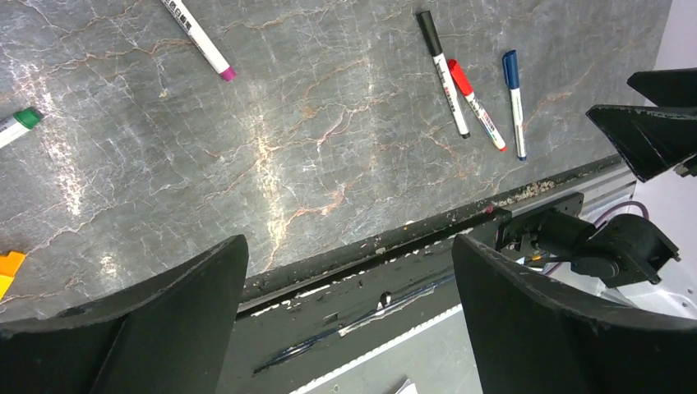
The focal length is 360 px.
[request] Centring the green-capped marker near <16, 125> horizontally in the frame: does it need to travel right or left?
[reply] Right.
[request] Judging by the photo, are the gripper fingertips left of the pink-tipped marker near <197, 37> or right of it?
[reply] Right.
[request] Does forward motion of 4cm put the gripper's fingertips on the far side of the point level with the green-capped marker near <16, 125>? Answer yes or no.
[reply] No.
